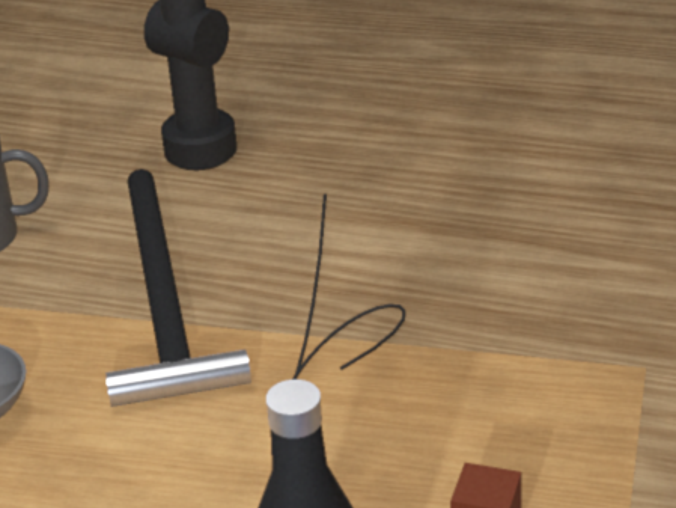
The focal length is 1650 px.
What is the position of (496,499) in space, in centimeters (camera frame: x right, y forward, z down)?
(10.6, 111.2, 16.5)

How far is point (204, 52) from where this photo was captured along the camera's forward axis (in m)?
1.499

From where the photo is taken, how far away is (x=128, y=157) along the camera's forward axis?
1.593 m

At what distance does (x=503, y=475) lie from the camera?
113.1 centimetres

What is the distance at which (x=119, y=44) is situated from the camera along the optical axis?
1.793 metres

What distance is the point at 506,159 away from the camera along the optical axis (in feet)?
5.086

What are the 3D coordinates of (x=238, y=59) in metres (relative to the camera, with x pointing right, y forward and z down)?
(-0.106, 1.748, -0.207)

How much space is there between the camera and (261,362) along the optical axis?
131.5 centimetres

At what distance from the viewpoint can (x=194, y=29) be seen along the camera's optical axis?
1.480m

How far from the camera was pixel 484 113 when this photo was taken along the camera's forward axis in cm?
162.3

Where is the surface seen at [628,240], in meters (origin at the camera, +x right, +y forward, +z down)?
(0.252, 1.428, -0.012)

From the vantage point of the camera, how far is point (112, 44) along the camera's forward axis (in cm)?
179.4
